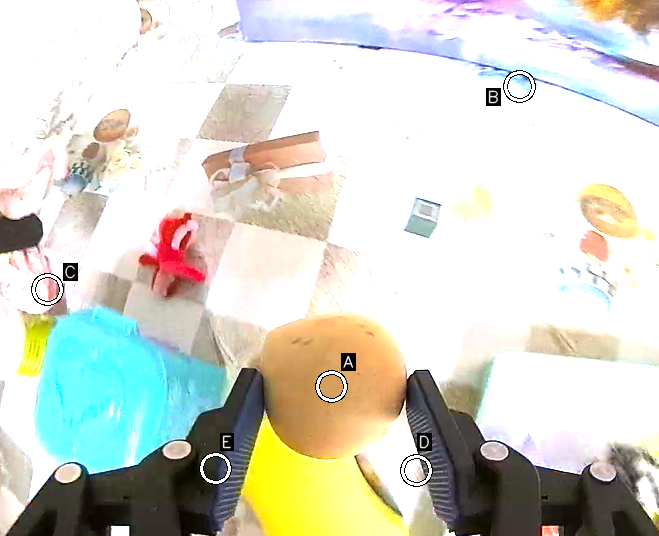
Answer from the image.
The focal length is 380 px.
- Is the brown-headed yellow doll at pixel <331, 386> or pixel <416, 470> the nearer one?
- the brown-headed yellow doll at pixel <331, 386>
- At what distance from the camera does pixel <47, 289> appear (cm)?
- 15.9 cm
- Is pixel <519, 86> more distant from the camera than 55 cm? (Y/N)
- N
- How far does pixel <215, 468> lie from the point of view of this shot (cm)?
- 7.2 cm
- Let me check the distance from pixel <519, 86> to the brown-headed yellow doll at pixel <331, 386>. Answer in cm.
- 26.7 cm
